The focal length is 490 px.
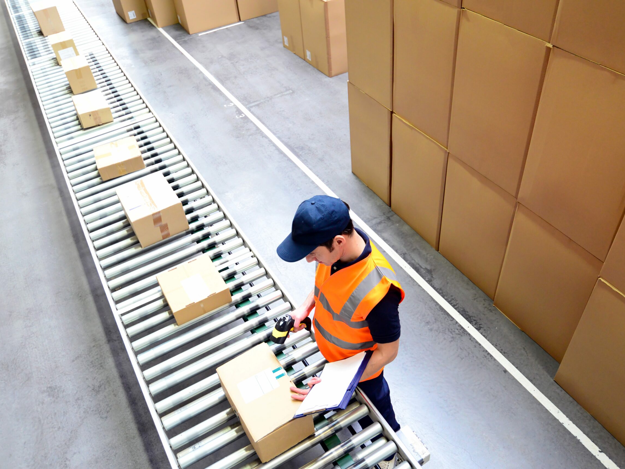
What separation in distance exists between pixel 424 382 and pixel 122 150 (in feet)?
12.1

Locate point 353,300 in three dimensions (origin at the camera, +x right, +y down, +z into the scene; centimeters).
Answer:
(20, 32, 236)

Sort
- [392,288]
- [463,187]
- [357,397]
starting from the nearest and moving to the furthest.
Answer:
[392,288] → [357,397] → [463,187]

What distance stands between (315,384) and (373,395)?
45 cm

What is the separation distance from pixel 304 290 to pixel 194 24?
23.7ft

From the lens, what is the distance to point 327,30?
7.49 meters

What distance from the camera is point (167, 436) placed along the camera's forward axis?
322cm

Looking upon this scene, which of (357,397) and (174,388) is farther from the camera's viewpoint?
(174,388)

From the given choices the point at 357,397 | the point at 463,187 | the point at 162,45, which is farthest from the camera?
the point at 162,45

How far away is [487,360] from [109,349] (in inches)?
132

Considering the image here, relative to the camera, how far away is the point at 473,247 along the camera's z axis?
14.6 feet

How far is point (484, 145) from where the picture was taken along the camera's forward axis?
380 centimetres

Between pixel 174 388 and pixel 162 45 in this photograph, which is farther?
pixel 162 45

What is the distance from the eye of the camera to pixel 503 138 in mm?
3578

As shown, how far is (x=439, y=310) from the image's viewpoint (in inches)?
177

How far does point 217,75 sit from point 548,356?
6838 millimetres

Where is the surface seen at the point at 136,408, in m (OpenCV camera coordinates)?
(-1.45, 1.44, 4.04)

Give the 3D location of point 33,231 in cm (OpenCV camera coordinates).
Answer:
(-333, -3, 586)

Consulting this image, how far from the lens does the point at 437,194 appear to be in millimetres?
4644

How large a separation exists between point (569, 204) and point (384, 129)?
2.27 metres

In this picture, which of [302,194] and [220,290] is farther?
[302,194]

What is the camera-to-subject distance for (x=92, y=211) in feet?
15.1

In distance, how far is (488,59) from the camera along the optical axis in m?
3.41
